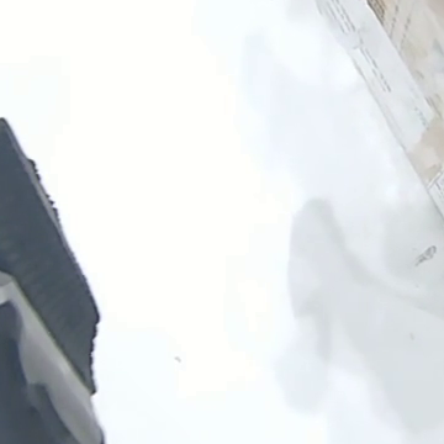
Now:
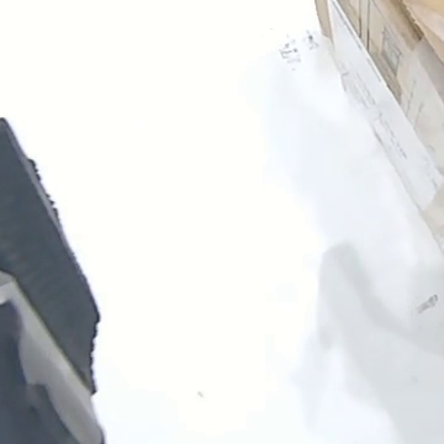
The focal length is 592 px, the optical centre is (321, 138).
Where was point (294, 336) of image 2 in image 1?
[267, 292]
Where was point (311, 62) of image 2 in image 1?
out of view
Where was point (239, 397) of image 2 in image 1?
[208, 359]
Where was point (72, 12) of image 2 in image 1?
out of view
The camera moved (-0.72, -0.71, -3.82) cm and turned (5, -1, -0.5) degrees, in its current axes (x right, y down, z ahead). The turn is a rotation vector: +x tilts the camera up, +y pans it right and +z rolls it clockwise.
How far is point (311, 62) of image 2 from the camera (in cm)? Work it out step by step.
Match in image 1: out of view, so can't triangulate
Depth: about 35.7 cm
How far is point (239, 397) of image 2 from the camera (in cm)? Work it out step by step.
Match in image 1: (208, 359)
Lens distortion: small
Without the rotation = (208, 359) rotated by (-5, 1, 0.5) degrees = (212, 418)
Parallax in x = 212 - 239 = -27 px
Pixels from centre = 212 - 321 = -109 px
Depth = (focal length * move right - pixels from centre * move ahead) / parallax = (592 * (-0.72) - (-109) * (-3.82)) / (-27) = (-426.24 - 416.38) / (-27) = -842.62 / (-27) = 31.2 cm
